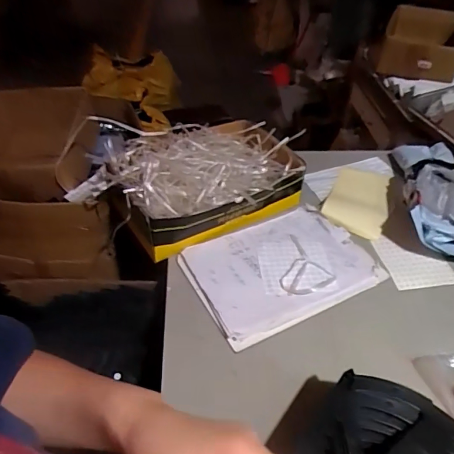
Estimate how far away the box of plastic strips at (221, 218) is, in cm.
84.6
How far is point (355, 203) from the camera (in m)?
0.904
